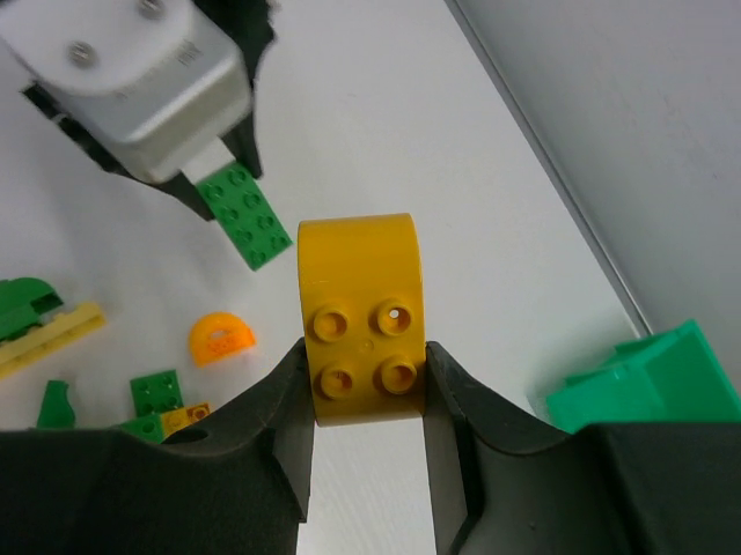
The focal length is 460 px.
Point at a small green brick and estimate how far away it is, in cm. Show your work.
Location: (233, 195)
Edges: (217, 172), (273, 257)
Apparent span = √((273 − 217)² + (257 − 172)²) = 102 px
Physical span ≈ 6.1 cm
Depth = focal length × physical span / apparent span = 460 × 6.1 / 102 = 27.5 cm
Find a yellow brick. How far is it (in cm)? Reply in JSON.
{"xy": [359, 263], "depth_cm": 11.7}
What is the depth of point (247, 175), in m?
0.267
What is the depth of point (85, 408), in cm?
31.4
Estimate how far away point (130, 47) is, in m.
0.104
